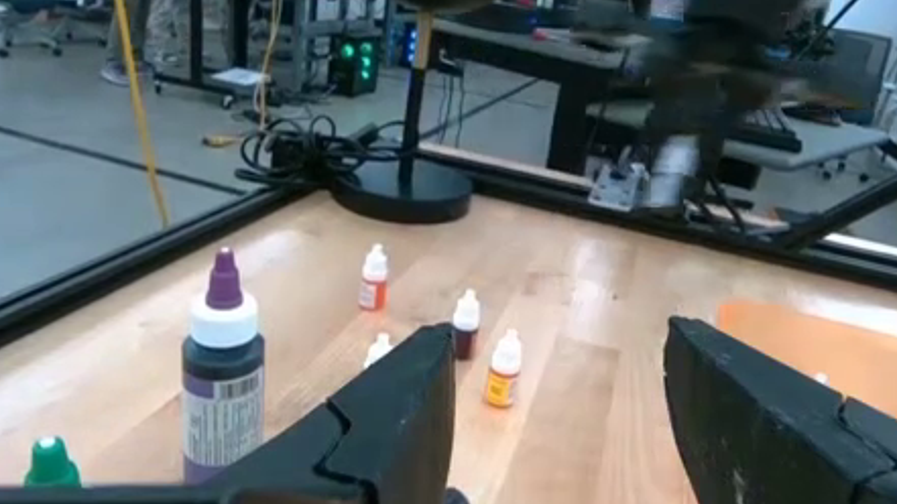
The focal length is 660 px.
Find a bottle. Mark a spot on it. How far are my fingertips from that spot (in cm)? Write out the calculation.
Where the fingertips would meet: at (555, 338), depth ~ 11.0 cm
Bottle: at (224, 354), depth ~ 27.6 cm
Forward = object depth - fingertip depth = 27.6 - 11.0 = 16.6 cm
Right of the fingertips ~ -12.3 cm
Down from the fingertips ~ 3.6 cm
Straight-line distance = sqrt(forward**2 + right**2 + down**2) = sqrt(16.6**2 + (-12.3)**2 + 3.6**2) = 21.0 cm
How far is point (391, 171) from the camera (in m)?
0.728
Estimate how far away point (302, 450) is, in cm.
6.4
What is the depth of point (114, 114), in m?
3.949
